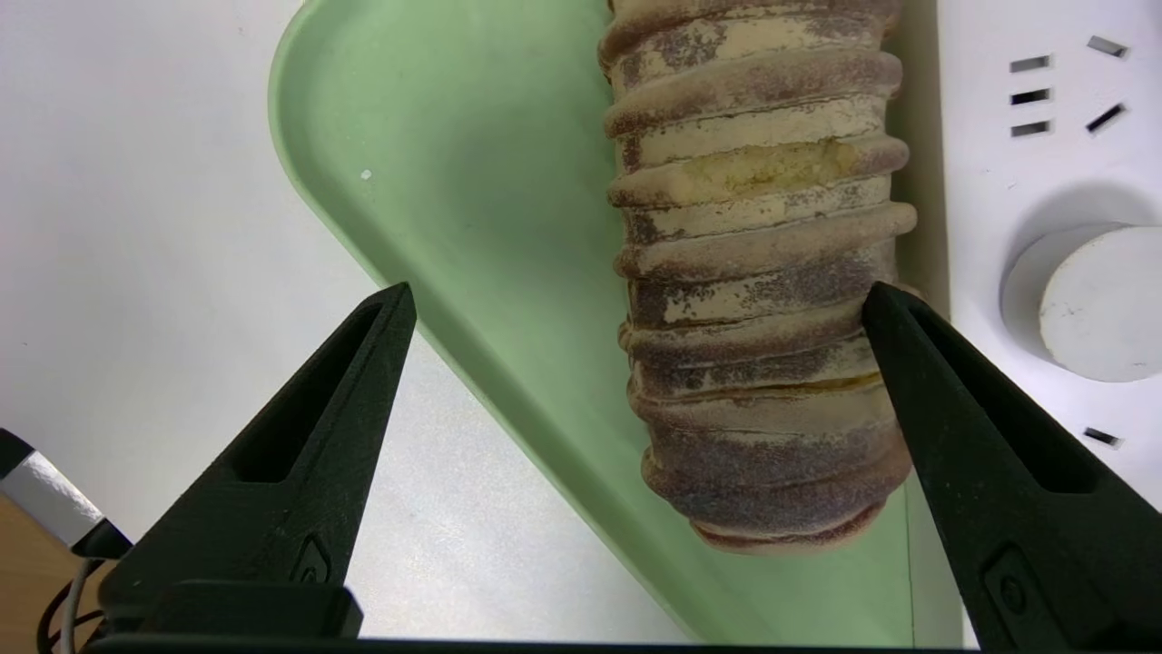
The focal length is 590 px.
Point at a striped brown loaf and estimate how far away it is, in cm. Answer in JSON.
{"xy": [756, 80], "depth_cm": 11.2}
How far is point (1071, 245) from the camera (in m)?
0.114
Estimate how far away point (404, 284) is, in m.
0.117
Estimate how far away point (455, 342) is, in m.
0.173
